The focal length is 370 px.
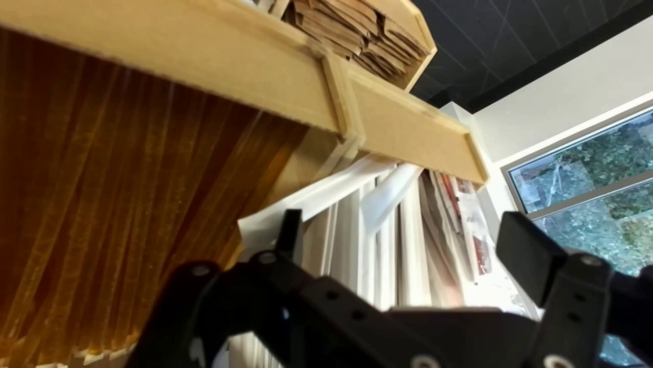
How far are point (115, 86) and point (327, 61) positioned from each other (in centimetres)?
9.2

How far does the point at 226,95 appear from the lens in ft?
0.411

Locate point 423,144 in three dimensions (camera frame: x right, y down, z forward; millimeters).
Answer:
(58, -25, 231)

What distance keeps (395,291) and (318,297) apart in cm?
14.4

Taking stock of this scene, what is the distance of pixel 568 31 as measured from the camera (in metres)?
1.915

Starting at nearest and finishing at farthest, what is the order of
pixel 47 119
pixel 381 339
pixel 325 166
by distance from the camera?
pixel 381 339 < pixel 47 119 < pixel 325 166

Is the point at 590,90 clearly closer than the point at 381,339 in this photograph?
No

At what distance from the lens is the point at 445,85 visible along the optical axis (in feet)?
6.982

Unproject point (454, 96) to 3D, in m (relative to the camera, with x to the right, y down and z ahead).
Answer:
(0.752, -0.532, 2.248)

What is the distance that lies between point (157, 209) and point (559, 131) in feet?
7.445

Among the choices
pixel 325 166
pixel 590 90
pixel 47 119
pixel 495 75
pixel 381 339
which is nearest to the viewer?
pixel 381 339

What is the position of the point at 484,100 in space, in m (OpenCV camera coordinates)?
(0.950, -0.518, 2.297)

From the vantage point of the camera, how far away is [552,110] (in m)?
2.045

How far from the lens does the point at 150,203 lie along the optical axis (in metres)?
0.157

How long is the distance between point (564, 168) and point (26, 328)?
97.98 inches

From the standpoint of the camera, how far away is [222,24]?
0.139 metres

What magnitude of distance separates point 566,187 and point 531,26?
91.5 centimetres

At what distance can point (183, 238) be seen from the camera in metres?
0.184

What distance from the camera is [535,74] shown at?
6.934ft

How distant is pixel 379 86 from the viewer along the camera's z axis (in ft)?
0.697

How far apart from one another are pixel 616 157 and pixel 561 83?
0.490 m

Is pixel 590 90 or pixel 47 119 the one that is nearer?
pixel 47 119

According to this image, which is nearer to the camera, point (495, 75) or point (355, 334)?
point (355, 334)
